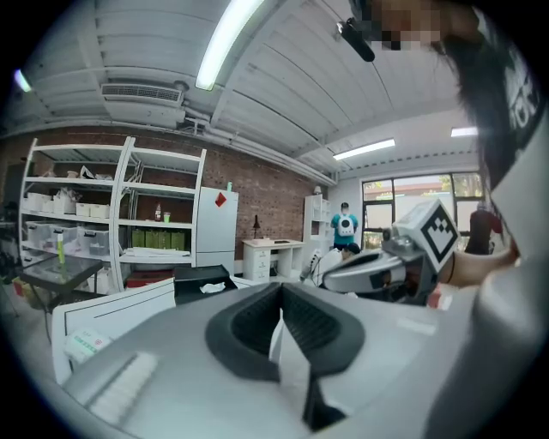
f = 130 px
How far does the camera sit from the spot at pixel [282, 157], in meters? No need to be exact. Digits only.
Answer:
2.5
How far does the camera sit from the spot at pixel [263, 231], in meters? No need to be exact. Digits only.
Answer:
2.8
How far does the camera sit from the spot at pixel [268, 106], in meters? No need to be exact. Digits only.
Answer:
1.6
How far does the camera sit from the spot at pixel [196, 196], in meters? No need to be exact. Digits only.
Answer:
1.4
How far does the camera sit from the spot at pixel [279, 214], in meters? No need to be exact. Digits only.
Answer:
3.0
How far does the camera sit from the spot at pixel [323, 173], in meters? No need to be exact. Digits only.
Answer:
4.1
